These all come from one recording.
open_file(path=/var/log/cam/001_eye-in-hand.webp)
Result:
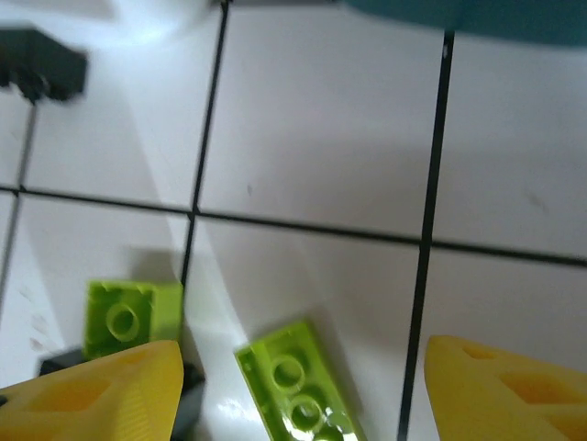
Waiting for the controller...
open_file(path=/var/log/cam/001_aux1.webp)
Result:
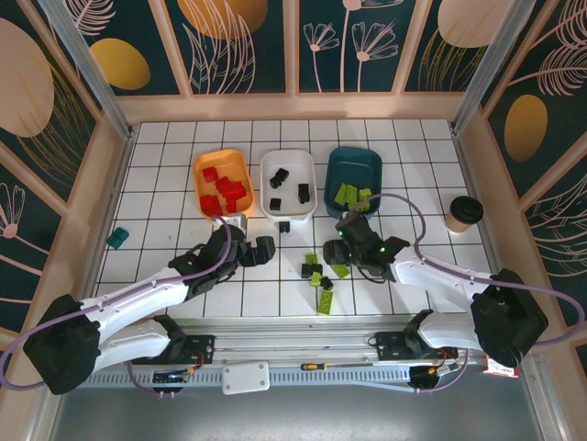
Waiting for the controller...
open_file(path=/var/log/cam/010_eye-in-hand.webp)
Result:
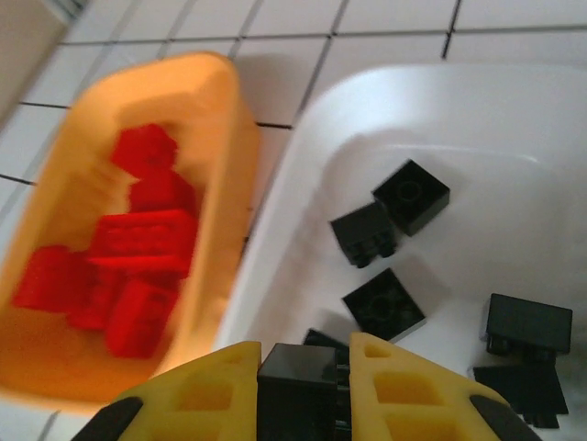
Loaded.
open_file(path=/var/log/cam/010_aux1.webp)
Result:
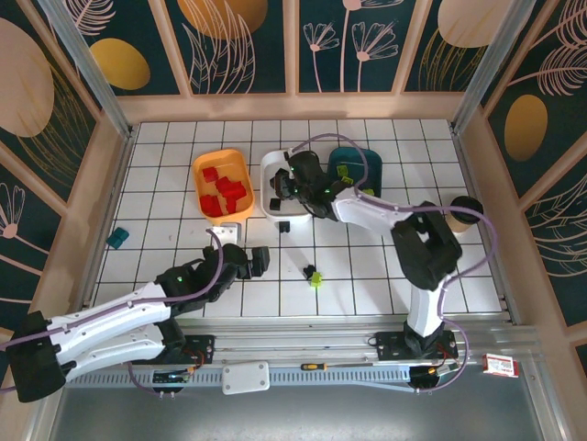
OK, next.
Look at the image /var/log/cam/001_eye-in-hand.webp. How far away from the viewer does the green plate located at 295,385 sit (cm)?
13.3 centimeters
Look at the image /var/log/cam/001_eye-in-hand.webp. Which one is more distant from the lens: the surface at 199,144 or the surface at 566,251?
the surface at 199,144
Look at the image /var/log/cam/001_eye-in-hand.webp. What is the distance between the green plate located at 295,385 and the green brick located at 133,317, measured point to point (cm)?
7.0 centimeters
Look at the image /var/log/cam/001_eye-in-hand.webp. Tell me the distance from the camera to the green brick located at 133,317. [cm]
14.5 centimeters
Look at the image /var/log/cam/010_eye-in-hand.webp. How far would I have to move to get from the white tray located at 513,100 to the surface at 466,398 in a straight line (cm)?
18.4 centimeters
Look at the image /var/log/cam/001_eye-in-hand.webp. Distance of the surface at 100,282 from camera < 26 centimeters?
yes
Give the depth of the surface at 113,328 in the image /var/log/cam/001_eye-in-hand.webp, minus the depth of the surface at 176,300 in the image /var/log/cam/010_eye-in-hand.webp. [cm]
-11.7 centimeters
